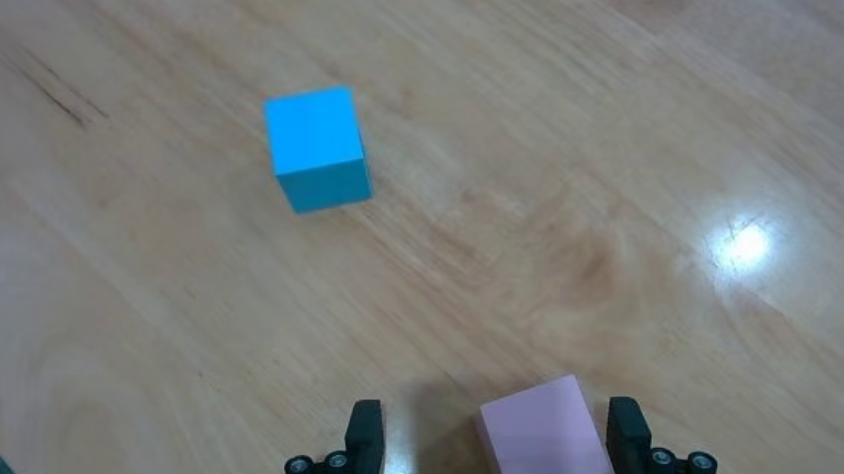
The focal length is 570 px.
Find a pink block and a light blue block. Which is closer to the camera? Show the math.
Pink block: at (540, 436), depth ≈ 16.6 cm
Light blue block: at (315, 142), depth ≈ 19.2 cm
Compare the depths: 16.6 < 19.2
Closer: pink block
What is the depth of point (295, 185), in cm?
19.7
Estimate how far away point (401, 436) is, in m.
0.189
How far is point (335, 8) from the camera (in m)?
0.251
